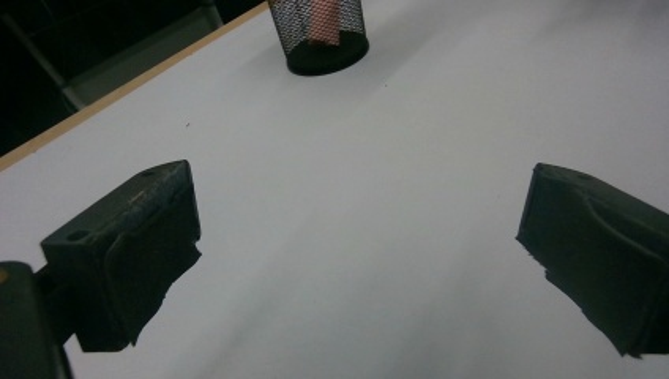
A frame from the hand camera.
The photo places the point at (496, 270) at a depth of 15.1 centimetres.
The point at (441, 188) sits 19.1 centimetres from the camera.
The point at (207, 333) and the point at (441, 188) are 14.1 centimetres apart.
